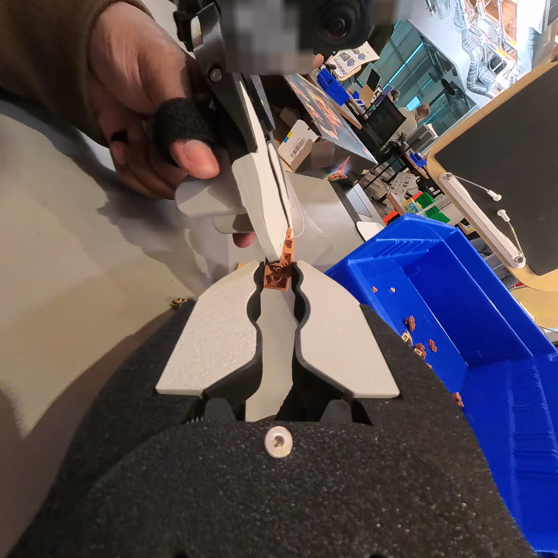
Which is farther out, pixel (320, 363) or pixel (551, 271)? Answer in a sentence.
For pixel (320, 363) versus pixel (551, 271), the deeper object is pixel (551, 271).
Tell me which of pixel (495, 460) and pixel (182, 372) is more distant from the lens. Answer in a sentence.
As for pixel (495, 460) and pixel (182, 372), the farther away is pixel (495, 460).
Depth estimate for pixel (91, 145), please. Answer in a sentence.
Pixel (91, 145) lies at roughly 195 mm from the camera.
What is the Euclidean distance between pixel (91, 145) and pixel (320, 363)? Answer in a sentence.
Taking depth into account, pixel (91, 145) and pixel (320, 363) are 250 mm apart.
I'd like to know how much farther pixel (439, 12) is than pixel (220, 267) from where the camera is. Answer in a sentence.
The difference in camera distance, pixel (439, 12) minus pixel (220, 267), is 4443 mm.
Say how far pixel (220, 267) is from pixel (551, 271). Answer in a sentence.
A straight line from pixel (220, 267) to pixel (551, 271) would be 538 mm long.
